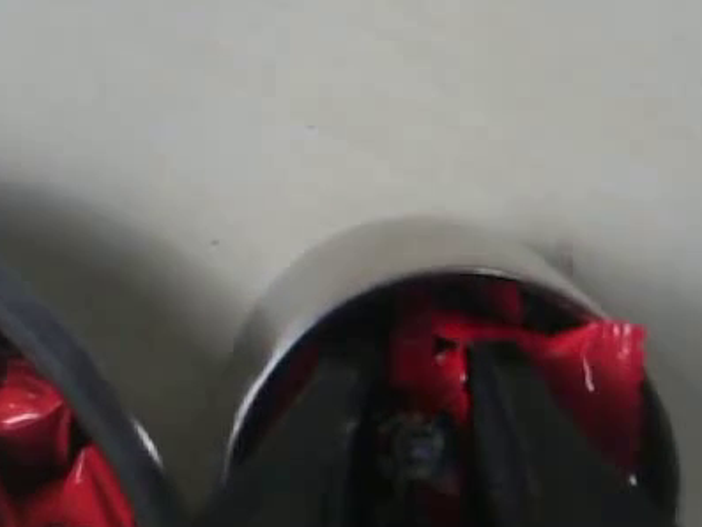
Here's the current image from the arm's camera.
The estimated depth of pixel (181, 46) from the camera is 19.4 centimeters.
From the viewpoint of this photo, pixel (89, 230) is 19.8 centimeters away.
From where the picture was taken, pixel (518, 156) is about 20.0 centimeters away.
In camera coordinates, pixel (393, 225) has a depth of 20.0 centimeters.
